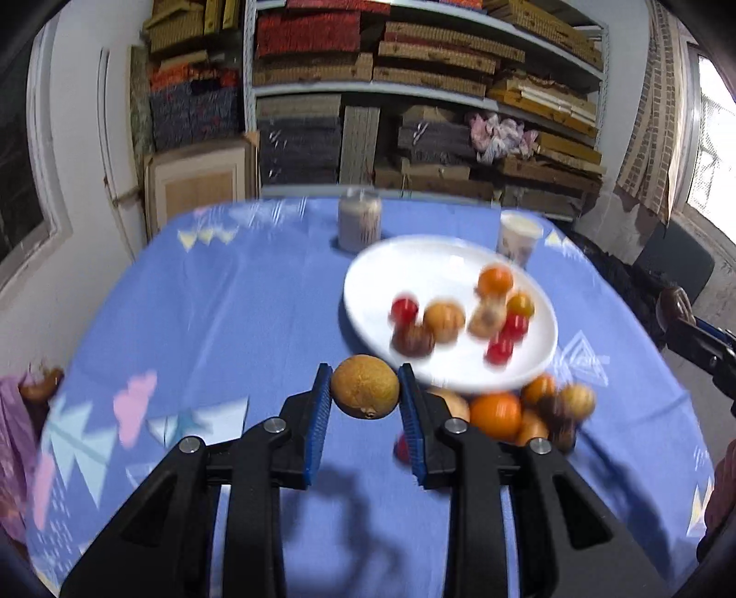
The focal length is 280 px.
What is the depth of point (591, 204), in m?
1.248
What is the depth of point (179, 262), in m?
0.386
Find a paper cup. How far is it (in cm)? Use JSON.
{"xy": [519, 236], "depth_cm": 35.7}
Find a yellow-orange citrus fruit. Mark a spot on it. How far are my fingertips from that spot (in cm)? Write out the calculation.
Where the fingertips would meet: at (362, 376), depth ≈ 13.1 cm
Yellow-orange citrus fruit: at (365, 387), depth ≈ 10.2 cm
Ahead = object depth - fingertip depth = 10.2 - 13.1 = -2.9 cm
Right of the fingertips ≈ 0.1 cm
Down from the fingertips ≈ -0.4 cm
Distance = √(ahead² + right² + down²) = √((-2.9)² + 0.1² + (-0.4)²) = 2.9 cm
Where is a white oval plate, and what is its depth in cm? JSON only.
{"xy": [400, 267], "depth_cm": 37.5}
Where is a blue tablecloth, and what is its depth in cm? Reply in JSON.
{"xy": [239, 294], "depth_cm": 34.0}
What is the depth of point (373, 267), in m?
0.354
